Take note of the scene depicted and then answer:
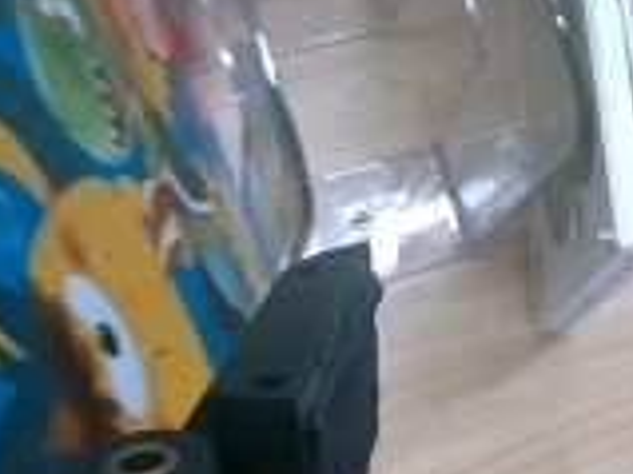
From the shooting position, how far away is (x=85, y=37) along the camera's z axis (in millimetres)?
264

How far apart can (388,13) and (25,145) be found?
20.1 cm

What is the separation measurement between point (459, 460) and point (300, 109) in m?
0.152

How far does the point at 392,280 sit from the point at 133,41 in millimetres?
124

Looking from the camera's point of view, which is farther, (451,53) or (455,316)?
(451,53)

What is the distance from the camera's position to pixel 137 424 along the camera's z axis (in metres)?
0.199

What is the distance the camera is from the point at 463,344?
33.6cm

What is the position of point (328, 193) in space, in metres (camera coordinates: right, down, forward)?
(0.006, -0.017, 0.343)

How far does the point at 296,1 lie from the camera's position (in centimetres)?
36.7

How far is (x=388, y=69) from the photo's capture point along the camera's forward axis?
0.364m

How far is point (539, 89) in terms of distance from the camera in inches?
10.12

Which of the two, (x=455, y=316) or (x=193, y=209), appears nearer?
(x=193, y=209)

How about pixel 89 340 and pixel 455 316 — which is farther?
pixel 455 316

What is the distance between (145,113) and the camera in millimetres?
283

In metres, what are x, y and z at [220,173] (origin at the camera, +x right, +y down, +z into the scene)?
(-0.033, -0.022, 0.327)

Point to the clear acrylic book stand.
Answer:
(431, 81)

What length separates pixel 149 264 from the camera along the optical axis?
23.9cm

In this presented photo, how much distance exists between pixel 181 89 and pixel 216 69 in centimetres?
3.8
